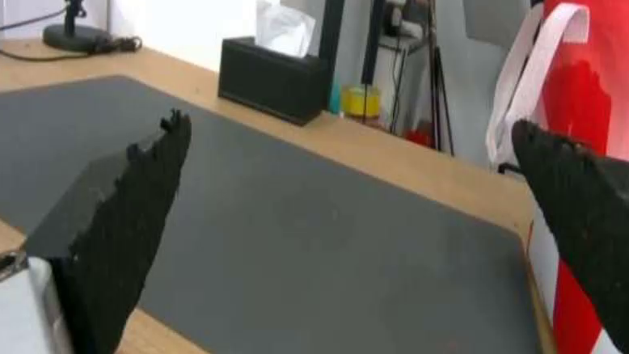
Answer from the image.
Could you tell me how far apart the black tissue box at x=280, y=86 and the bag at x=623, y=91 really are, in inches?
It comes to 23.4 inches.
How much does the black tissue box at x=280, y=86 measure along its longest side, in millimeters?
I'd guess 235 millimeters.
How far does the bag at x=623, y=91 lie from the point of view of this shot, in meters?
Depth: 0.290 meters.
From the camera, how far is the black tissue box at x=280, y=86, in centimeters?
Maybe 79.6 centimeters.
